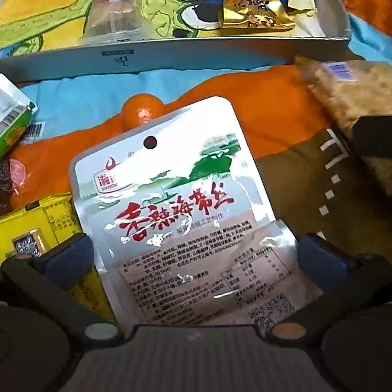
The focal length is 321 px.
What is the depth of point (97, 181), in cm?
15.7
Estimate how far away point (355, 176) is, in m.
0.159
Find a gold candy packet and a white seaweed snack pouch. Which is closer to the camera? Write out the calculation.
Gold candy packet: pixel (254, 3), depth ~ 24.7 cm
White seaweed snack pouch: pixel (177, 215), depth ~ 14.9 cm
Comparison: 14.9 < 24.7
Closer: white seaweed snack pouch
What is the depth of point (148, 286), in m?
0.134
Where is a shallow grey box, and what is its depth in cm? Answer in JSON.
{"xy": [151, 64], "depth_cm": 22.4}
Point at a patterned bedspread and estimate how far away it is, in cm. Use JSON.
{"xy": [280, 111], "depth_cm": 18.8}
